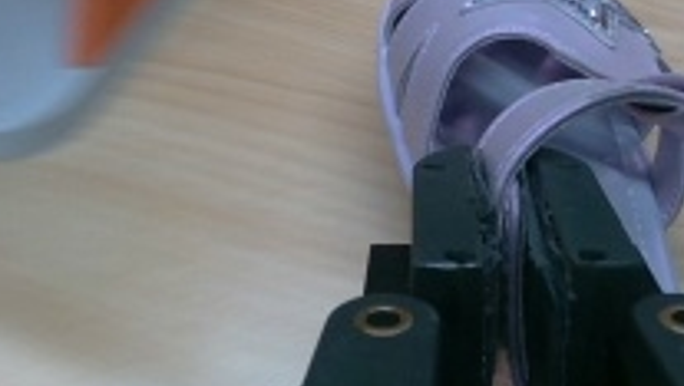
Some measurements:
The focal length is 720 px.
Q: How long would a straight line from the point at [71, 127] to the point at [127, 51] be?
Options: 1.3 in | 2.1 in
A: 1.3 in
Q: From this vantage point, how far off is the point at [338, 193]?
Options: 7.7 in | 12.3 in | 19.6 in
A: 7.7 in
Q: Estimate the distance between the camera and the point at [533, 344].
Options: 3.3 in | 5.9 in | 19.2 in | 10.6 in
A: 3.3 in
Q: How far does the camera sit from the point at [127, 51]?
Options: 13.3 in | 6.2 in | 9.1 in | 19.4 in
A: 9.1 in
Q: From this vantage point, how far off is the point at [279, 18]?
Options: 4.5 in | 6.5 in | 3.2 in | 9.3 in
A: 9.3 in
